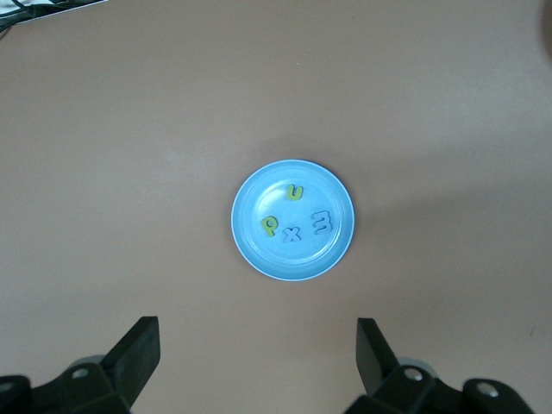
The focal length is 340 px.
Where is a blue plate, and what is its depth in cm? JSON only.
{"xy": [291, 210], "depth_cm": 56.2}
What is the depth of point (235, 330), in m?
0.601
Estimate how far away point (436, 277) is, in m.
0.568
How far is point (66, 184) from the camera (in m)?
0.584
